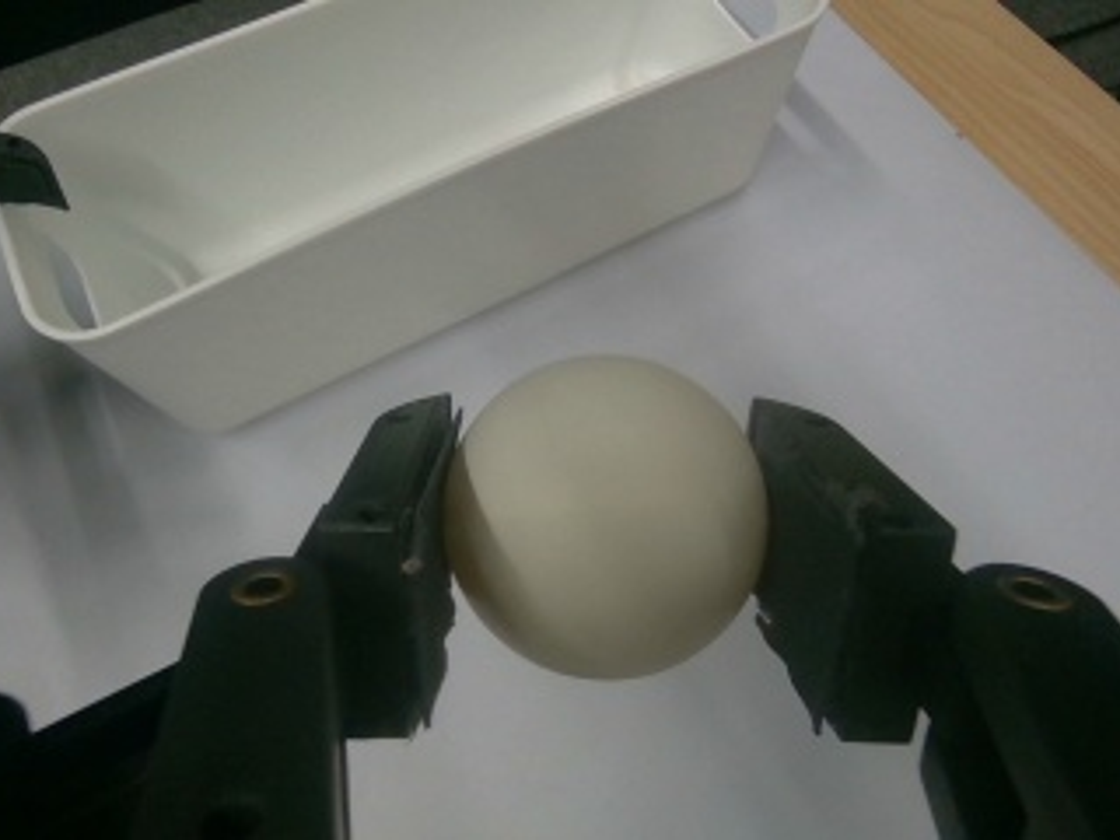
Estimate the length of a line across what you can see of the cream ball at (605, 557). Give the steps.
True span ≈ 4.0 cm
Opposite edges: (605, 358), (605, 677)
Apparent span = 677 − 358 = 319 px
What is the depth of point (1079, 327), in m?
0.308
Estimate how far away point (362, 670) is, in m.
0.078
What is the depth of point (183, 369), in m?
0.247
